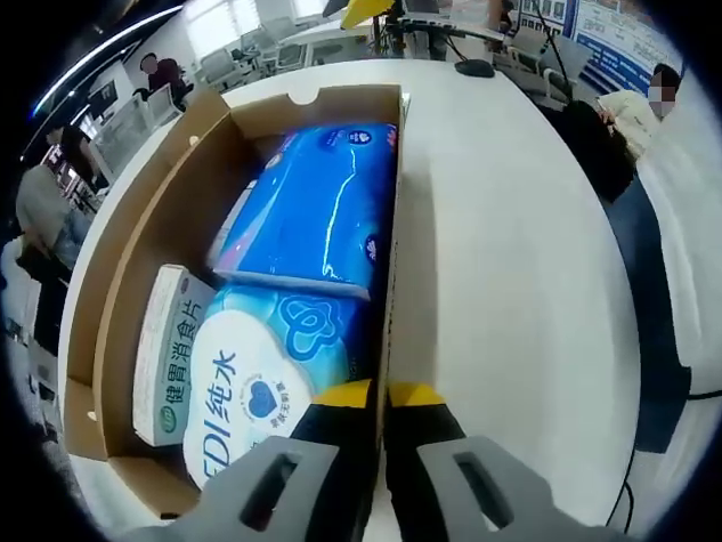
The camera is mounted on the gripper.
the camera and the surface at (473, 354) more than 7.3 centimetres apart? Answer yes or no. Yes
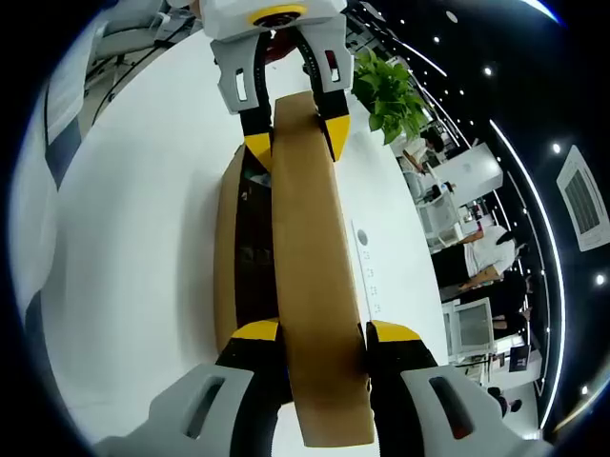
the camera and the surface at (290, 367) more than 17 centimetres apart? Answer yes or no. No
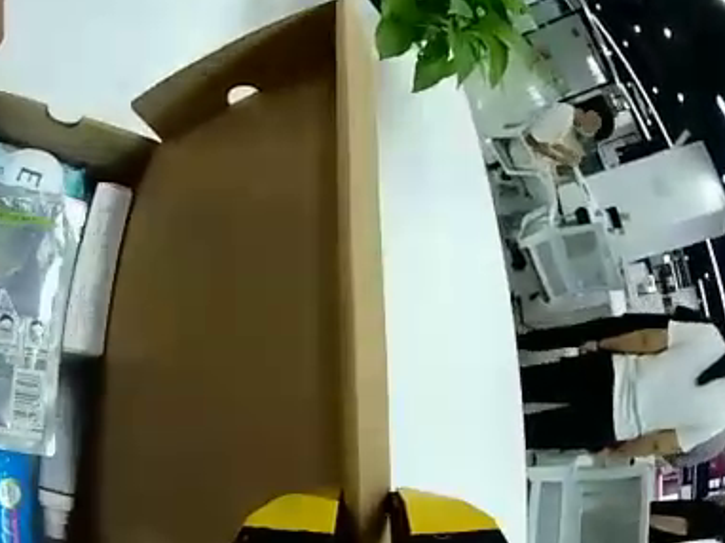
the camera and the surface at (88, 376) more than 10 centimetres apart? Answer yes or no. Yes
